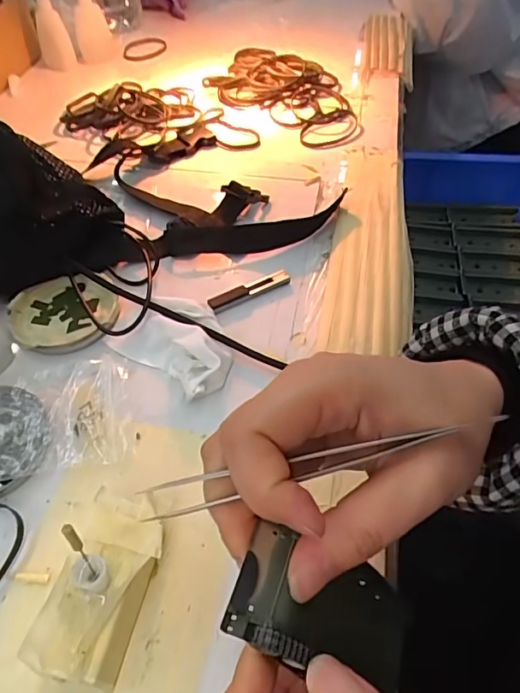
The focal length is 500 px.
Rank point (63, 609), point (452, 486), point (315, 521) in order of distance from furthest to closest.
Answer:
point (63, 609)
point (452, 486)
point (315, 521)

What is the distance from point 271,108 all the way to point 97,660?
55.9cm

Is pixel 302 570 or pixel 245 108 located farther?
pixel 245 108

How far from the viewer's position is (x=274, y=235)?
16.54 inches

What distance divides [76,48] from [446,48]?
56.8 cm

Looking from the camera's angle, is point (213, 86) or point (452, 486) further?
point (213, 86)

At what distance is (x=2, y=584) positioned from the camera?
0.863 feet

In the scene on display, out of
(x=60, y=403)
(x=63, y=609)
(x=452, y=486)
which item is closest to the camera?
(x=452, y=486)

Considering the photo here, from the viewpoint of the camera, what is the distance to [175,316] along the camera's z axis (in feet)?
1.206

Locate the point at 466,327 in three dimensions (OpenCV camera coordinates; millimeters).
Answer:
(101, -9, 245)

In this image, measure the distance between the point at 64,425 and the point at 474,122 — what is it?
96.5 centimetres

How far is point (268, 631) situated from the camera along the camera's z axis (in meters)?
0.152

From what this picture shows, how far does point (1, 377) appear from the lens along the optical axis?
33.5 cm

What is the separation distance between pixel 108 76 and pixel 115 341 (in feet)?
1.657

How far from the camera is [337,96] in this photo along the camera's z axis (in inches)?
23.47

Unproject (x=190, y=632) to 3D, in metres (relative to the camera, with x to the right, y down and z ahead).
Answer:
(-0.035, 0.144, 0.250)

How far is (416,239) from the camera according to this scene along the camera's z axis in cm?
67.2

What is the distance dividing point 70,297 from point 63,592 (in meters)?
0.231

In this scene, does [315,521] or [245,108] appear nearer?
[315,521]

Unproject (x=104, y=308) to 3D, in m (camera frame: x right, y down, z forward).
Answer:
(-0.120, -0.030, 0.386)

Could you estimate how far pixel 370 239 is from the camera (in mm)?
424

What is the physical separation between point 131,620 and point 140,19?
2.764 feet

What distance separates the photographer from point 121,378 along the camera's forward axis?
13.43 inches
